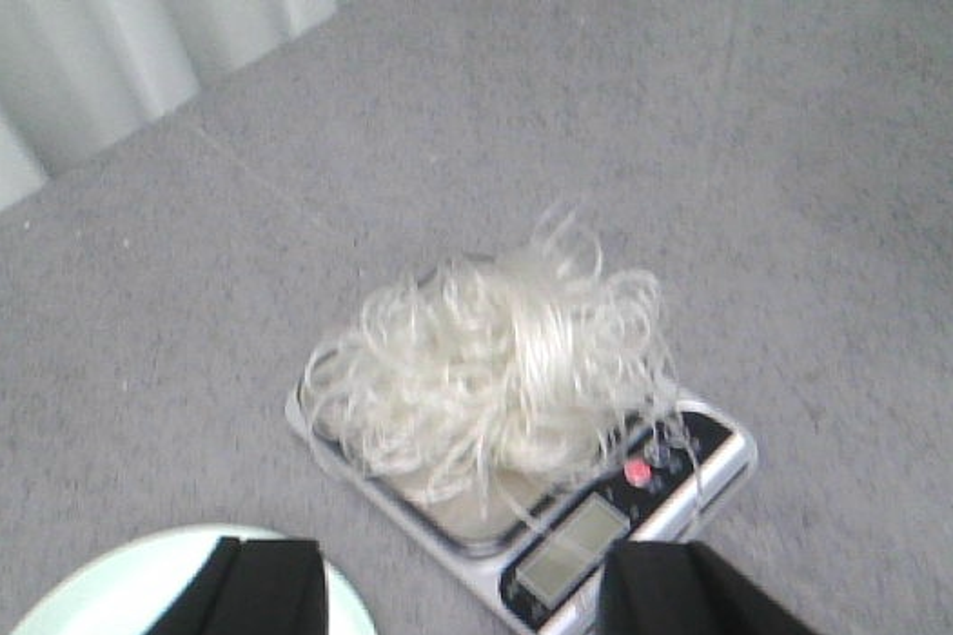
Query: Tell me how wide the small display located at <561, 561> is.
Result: Looks like 0.022 m.
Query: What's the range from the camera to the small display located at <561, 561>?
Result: I'd estimate 0.396 m.
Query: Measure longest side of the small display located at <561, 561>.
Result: It's 0.055 m long.
